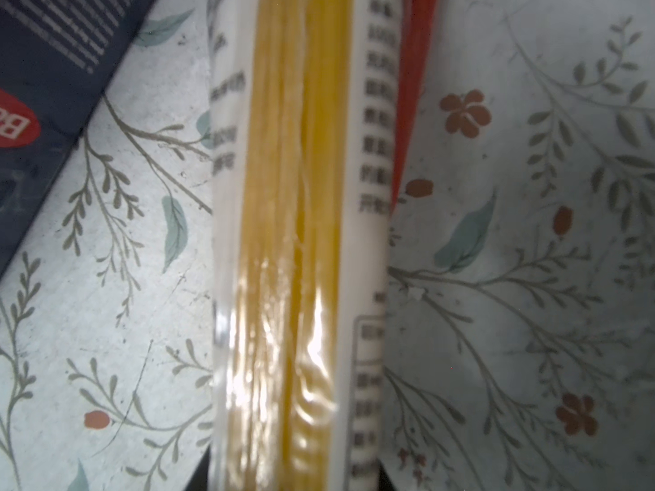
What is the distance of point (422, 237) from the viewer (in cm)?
11.3

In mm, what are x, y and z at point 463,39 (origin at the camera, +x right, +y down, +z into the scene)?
(47, -68, 114)

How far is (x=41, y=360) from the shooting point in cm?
10.6

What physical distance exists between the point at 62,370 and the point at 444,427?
14.6cm

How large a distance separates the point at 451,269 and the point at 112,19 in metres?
0.143

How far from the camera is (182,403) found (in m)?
0.109

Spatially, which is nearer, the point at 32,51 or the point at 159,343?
the point at 32,51

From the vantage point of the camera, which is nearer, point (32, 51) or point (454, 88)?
point (32, 51)

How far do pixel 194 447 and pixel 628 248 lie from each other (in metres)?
0.167

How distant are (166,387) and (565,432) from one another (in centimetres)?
14.3

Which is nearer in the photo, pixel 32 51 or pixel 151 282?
pixel 32 51

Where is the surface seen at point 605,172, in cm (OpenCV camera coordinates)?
(9.3, -2.3, 11.5)

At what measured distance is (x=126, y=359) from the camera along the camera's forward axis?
10.8 centimetres

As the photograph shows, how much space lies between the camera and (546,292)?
11.4 centimetres

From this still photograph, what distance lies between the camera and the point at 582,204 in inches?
4.53

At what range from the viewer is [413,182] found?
11.3 centimetres

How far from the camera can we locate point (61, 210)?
107 mm

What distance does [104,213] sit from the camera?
10.8cm

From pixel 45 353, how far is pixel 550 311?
0.621 feet

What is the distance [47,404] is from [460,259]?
166mm

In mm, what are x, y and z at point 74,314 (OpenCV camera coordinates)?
(-100, 26, 107)
